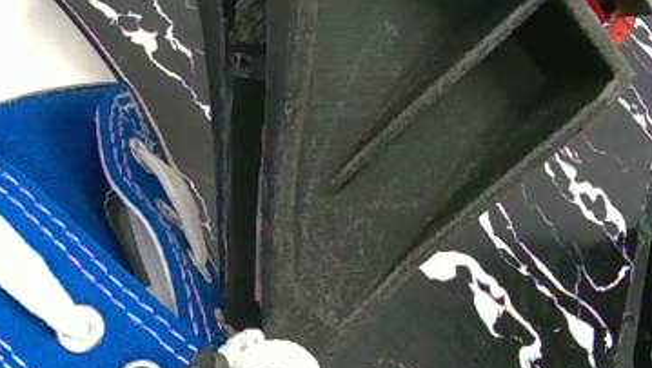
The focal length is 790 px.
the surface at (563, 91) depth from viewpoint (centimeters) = 15
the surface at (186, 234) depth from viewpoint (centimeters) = 17
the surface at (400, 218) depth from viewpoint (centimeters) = 15
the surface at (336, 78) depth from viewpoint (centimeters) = 14
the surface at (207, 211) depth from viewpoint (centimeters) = 24
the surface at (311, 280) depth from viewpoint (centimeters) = 14
